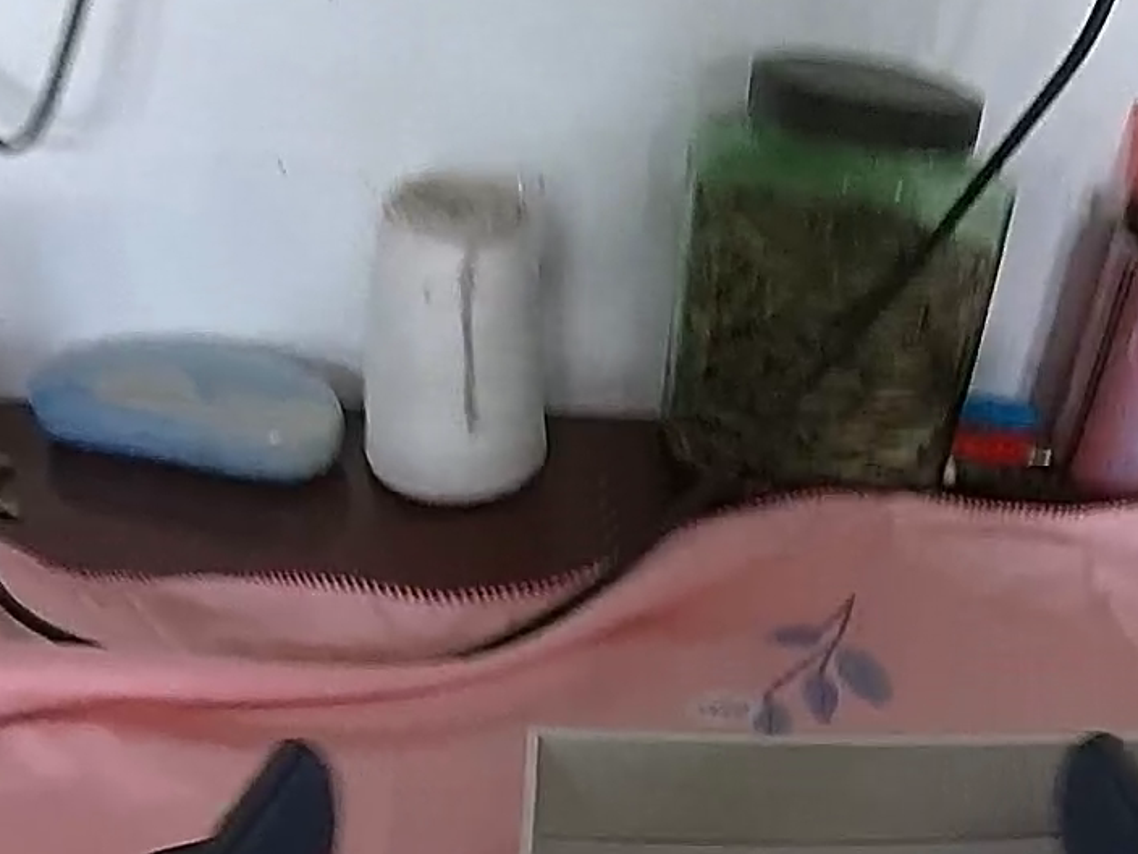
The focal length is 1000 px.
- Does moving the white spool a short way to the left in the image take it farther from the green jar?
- yes
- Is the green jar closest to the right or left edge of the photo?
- right
